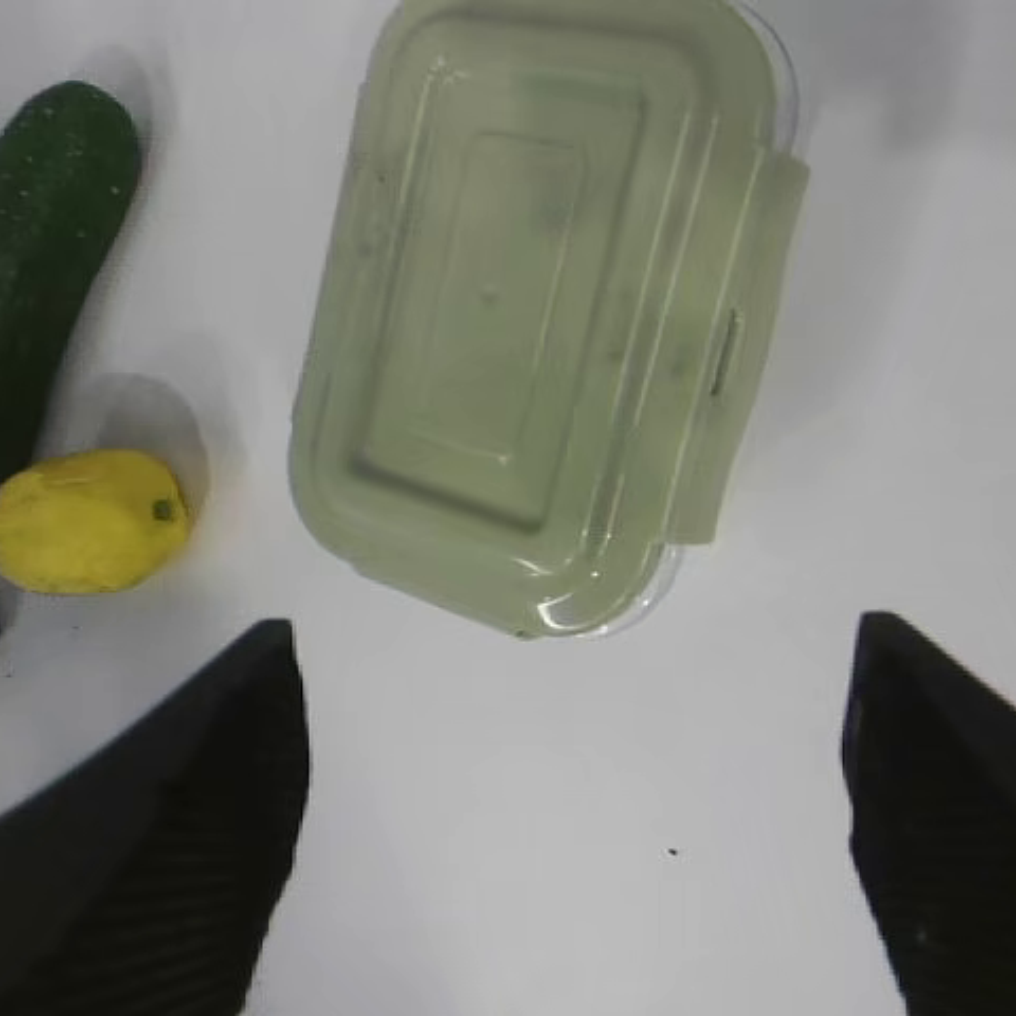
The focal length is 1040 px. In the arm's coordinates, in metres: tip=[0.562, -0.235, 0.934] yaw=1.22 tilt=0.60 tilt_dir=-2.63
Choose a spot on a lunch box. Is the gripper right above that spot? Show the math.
Lunch box: at (542, 318)
Going straight down, the gripper lands at: (837, 544)
Gap right in the image ≈ -0.050 m
Gap up in the image ≈ 0.053 m
Image right, in the arm's axes = (cos(yaw), sin(yaw)) = (cos(1.22), sin(1.22)) = (0.344, 0.939)
Image up, in the arm's axes = (-sin(yaw), cos(yaw)) = (-0.939, 0.344)
Move = gap right × image right + gap up × image up = -0.050 × (0.344, 0.939) + 0.053 × (-0.939, 0.344) = (-0.067, -0.029) m
Goal = tip + move = (0.562, -0.235) + (-0.067, -0.029) = (0.495, -0.264) m
Distance to move = √((-0.067)² + (-0.029)²) = 0.073 m
Lined up (within 0.02 m)? 0.073 ≥ 0.02, so no
